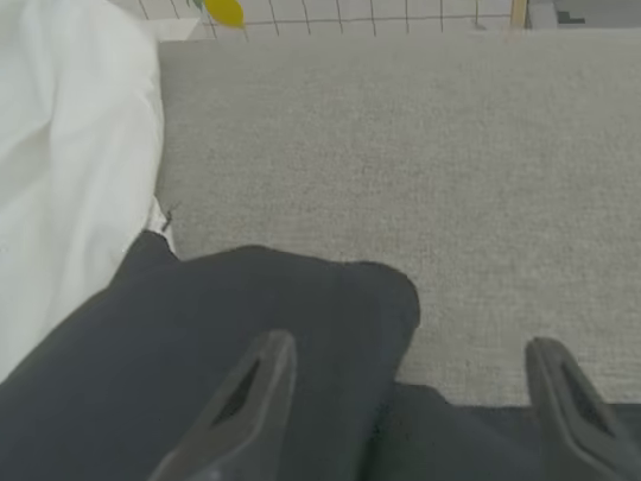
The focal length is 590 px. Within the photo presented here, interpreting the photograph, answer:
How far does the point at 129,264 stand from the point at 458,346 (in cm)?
12.4

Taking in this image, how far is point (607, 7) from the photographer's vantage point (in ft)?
2.953

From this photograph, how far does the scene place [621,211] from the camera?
0.221 m

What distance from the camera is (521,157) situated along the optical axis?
0.252 meters

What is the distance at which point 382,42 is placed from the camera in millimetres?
336

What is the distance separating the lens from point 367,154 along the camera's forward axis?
0.876ft

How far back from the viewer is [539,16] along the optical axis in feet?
2.883

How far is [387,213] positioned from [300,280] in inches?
2.20

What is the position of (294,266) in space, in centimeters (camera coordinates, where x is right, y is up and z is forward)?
(-0.9, -1.0, 21.0)

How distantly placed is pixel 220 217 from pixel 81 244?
5.4 centimetres

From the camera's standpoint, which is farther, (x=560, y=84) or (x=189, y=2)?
(x=189, y=2)

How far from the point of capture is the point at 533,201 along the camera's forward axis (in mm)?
232

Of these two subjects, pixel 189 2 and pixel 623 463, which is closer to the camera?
pixel 623 463

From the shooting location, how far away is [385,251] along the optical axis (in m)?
0.225

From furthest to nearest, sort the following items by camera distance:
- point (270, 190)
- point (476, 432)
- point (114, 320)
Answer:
point (270, 190)
point (114, 320)
point (476, 432)

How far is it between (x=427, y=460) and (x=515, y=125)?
168 mm

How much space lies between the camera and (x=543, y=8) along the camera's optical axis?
89.0 centimetres

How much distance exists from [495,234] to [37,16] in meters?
0.245

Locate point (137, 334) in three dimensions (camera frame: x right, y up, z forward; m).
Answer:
(-0.059, -0.031, 0.194)

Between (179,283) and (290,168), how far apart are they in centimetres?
8.4

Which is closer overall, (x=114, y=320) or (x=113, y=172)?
(x=114, y=320)

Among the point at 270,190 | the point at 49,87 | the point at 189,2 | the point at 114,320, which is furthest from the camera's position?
the point at 189,2

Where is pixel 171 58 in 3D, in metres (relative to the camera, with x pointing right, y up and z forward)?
(-0.085, 0.103, 0.357)
